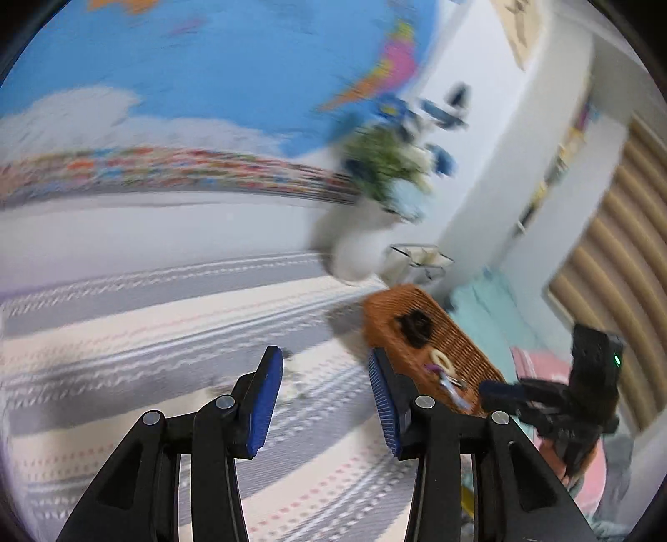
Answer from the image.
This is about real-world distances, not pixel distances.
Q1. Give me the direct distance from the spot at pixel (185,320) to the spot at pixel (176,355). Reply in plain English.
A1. The spot at pixel (185,320) and the spot at pixel (176,355) sit about 52 millimetres from each other.

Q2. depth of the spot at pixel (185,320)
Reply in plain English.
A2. Relative to the camera, the spot at pixel (185,320) sits at a depth of 292 millimetres.

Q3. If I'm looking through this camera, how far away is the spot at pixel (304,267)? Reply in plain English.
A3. Along the camera's viewing axis, the spot at pixel (304,267) is 480 millimetres out.

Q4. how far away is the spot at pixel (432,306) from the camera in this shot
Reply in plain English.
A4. In camera coordinates, the spot at pixel (432,306) has a depth of 470 millimetres.

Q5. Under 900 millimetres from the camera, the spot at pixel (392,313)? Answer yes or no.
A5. Yes

